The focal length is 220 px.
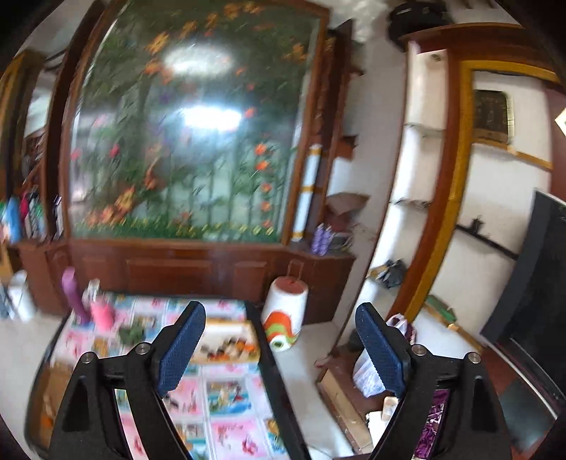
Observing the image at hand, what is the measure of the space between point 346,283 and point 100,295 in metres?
1.84

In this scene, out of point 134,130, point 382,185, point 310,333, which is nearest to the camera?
point 134,130

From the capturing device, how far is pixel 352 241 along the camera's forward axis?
6.062ft

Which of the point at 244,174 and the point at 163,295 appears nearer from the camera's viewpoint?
the point at 163,295

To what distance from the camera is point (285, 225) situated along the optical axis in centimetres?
169.3

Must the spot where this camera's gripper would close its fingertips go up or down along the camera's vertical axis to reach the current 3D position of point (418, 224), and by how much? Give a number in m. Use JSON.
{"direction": "up", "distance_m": 0.160}

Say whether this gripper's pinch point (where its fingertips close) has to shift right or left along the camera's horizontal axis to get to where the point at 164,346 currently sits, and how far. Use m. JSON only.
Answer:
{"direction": "left", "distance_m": 0.051}

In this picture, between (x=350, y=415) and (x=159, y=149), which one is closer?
(x=350, y=415)

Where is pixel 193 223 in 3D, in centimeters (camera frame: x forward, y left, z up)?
(150.7, 63.4, 15.2)

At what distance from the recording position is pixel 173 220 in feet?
4.73

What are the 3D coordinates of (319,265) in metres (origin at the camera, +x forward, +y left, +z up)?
(1.691, -0.316, -0.172)

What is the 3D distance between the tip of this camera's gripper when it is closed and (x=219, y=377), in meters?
0.63

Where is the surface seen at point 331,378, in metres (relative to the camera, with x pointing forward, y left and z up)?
(1.144, -0.323, -0.839)

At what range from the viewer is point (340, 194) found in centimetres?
177.5

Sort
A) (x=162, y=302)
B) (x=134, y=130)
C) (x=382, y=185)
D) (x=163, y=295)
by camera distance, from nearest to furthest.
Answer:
1. (x=162, y=302)
2. (x=163, y=295)
3. (x=134, y=130)
4. (x=382, y=185)

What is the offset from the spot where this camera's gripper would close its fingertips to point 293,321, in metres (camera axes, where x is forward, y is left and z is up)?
(1.421, -0.103, -0.544)

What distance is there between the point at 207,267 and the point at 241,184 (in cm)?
66.1

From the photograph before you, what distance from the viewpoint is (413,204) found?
1094 millimetres

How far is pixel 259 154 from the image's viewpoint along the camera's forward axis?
1.45m

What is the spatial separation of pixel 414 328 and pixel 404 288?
26.3cm

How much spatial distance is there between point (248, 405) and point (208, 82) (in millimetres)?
1684

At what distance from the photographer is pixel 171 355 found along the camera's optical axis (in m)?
0.08

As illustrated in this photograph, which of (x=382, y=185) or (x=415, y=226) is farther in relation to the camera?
(x=382, y=185)

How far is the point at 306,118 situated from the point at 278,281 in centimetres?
123.8

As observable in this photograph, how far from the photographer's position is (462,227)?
0.82m

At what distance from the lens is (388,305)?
130.7 centimetres

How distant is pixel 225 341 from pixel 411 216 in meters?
1.25
